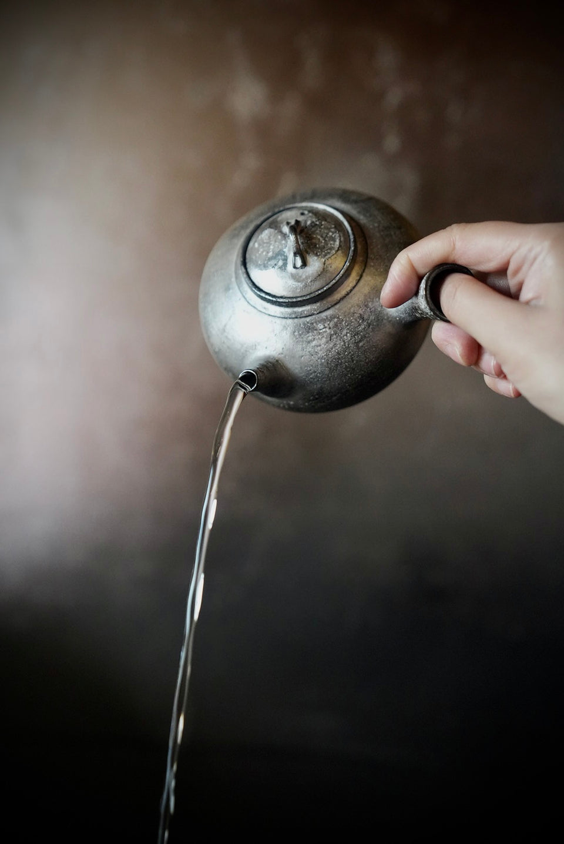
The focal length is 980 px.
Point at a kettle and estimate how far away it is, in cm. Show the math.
Location: (313, 300)
Endpoints: (204, 330), (467, 269)
Apparent span = √((467 - 204)² + (330 - 269)²) = 270 px
Real span ≈ 13.0 cm
Distance from the camera = focal length × real span / apparent span = 980 × 13.0 / 270 = 47.2 cm
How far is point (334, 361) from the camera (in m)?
0.466
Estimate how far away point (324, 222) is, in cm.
47.1
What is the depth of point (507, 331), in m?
0.427
